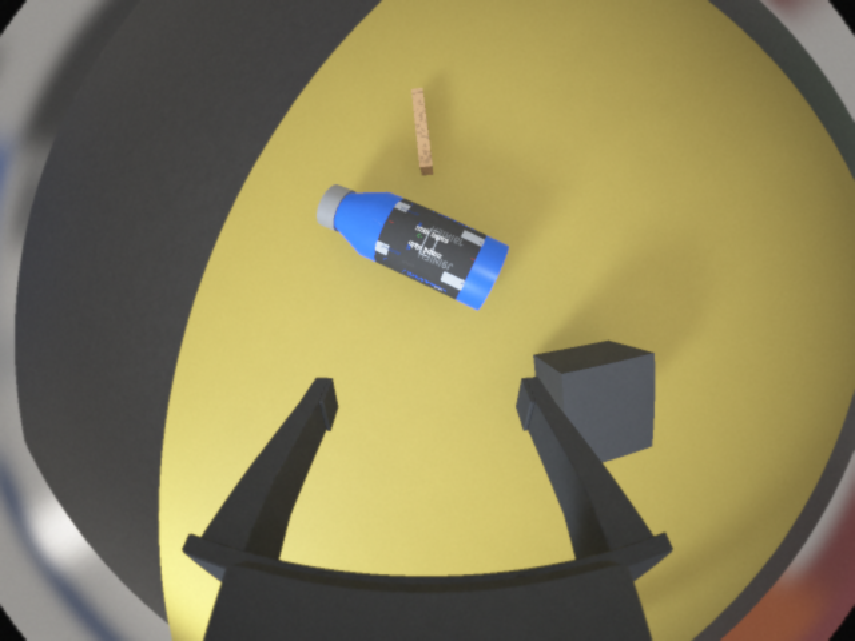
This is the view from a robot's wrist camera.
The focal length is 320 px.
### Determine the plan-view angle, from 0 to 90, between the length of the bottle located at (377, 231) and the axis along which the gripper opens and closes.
26°

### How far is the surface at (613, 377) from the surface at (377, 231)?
0.158m

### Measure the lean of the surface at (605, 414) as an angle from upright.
90°

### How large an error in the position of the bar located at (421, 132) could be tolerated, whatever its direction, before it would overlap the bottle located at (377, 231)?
0.027m

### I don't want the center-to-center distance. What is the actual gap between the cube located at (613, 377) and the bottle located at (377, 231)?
0.053m

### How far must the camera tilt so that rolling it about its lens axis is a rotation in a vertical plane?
85°

